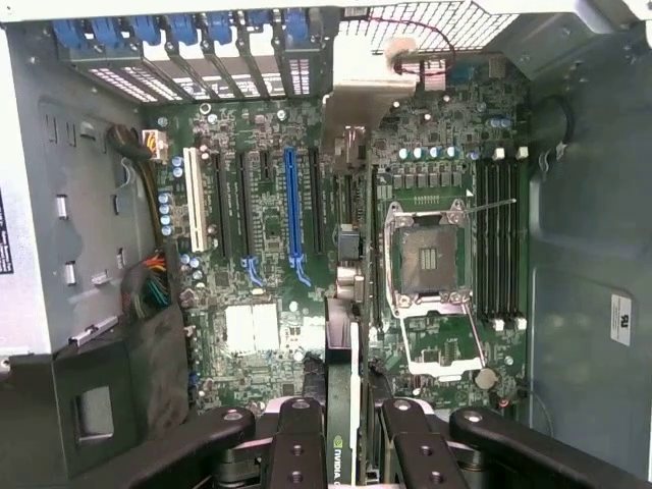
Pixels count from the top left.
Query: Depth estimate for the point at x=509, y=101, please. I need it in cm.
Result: 34.2 cm
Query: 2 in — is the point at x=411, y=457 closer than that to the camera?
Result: no
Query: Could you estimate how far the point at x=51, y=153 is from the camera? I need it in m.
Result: 0.219 m
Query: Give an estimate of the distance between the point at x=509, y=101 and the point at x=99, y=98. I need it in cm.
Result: 32.1 cm
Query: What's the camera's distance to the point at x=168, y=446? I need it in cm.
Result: 8.4 cm
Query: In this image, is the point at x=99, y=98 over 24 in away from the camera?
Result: no
